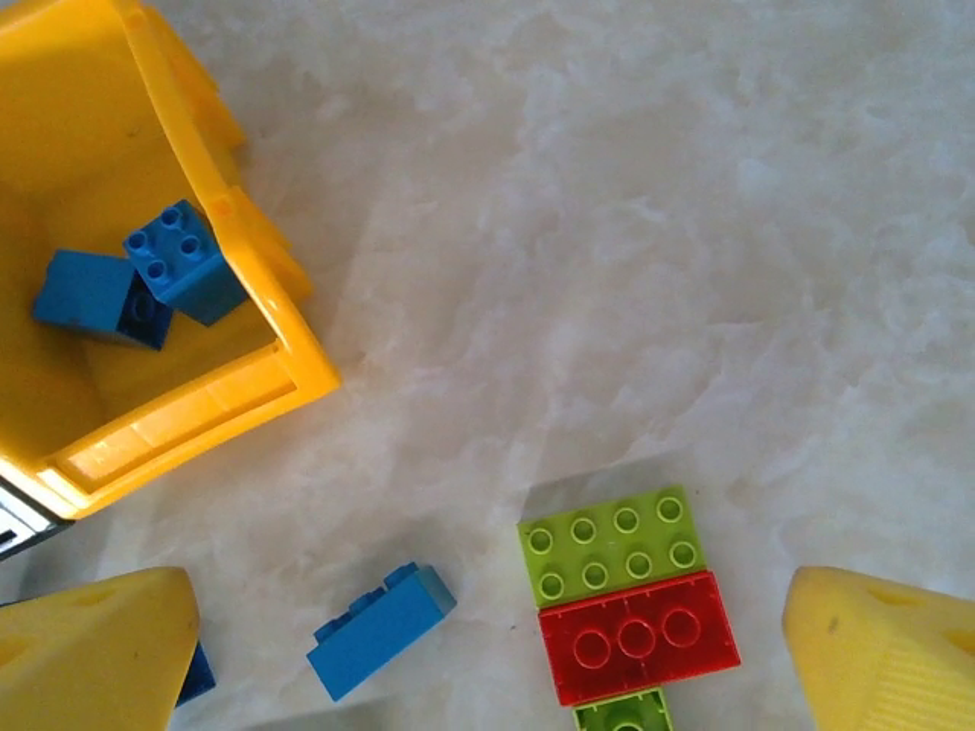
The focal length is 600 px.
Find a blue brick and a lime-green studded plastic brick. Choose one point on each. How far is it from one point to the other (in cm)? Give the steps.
Blue brick: at (384, 620), depth ≈ 20.9 cm
Lime-green studded plastic brick: at (631, 541), depth ≈ 21.8 cm
Offset in the image plane ≈ 9.2 cm
Depth offset = 21.8 − 20.9 = 0.9 cm
Straight-line distance = √(offset in the image plane² + depth offset²) = √(9.2² + 0.9²) = 9.2 cm
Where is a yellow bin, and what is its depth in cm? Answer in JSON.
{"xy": [116, 125], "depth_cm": 28.0}
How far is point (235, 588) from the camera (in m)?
0.248
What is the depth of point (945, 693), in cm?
6.4
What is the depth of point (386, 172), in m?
0.283
